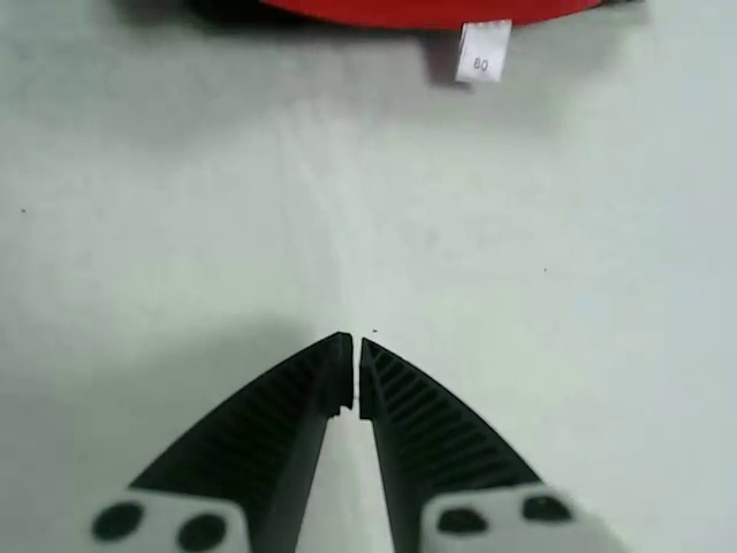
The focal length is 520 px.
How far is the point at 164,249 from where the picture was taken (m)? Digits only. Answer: 0.138
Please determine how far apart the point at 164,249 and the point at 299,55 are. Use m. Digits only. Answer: 0.068
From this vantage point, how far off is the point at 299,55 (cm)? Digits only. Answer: 15.3
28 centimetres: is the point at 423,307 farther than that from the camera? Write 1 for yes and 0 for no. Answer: 0
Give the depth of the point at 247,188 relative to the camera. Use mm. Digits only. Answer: 144
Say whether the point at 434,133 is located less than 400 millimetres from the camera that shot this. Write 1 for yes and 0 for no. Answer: 1
